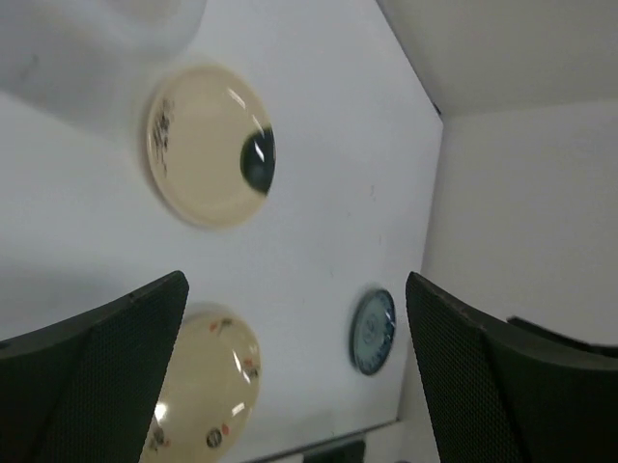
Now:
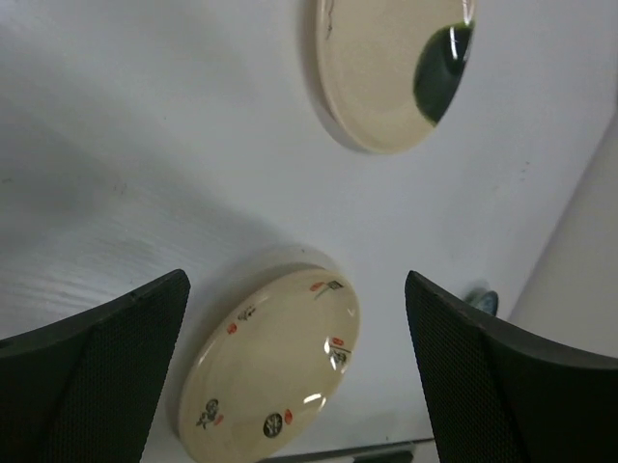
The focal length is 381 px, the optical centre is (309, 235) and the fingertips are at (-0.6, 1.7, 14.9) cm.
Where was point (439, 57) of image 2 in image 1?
[253, 158]
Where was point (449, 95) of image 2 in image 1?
[269, 175]
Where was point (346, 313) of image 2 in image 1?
[245, 340]
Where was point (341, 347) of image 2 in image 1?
[251, 365]
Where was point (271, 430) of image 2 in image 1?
[214, 442]
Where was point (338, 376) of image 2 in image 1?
[255, 387]
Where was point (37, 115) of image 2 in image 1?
out of view
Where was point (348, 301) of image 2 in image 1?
[243, 331]
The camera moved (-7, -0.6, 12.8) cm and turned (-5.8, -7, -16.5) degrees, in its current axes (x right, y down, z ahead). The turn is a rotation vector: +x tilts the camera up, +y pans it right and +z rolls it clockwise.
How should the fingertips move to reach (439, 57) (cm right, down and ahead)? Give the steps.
Match in image 1: (253, 158)
Lens distortion: small
Without the rotation = (253, 158) rotated by (5.8, 7, 16.5) degrees = (329, 112)
Disparity in x = 329 - 439 = -110 px
Pixels from centre = 329 - 309 = 20 px
Depth = (focal length * move right - pixels from centre * move ahead) / disparity = (381 * (-7) - 20 * 12.8) / (-110) = (-2667 - 256) / (-110) = -2923 / (-110) = 26.6 cm
Right of the camera: about 9.2 cm
Down from the camera: about -12.6 cm
Offset = (right, down, depth) - fingertips = (9.2, -12.6, 26.6) - (-0.6, 1.7, 14.9) = (9.8, -14.3, 11.7) cm
Between the fingers? no
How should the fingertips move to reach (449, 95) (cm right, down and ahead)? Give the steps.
Match in image 1: (269, 175)
Lens distortion: small
Without the rotation = (269, 175) rotated by (5.8, 7, 16.5) degrees = (339, 133)
Disparity in x = 339 - 449 = -110 px
Pixels from centre = 339 - 309 = 30 px
Depth = (focal length * move right - pixels from centre * move ahead) / disparity = (381 * (-7) - 30 * 12.8) / (-110) = (-2667 - 384) / (-110) = -3051 / (-110) = 27.7 cm
Right of the camera: about 10.3 cm
Down from the camera: about -10.3 cm
Offset = (right, down, depth) - fingertips = (10.3, -10.3, 27.7) - (-0.6, 1.7, 14.9) = (10.9, -12.0, 12.8) cm
Between the fingers? no
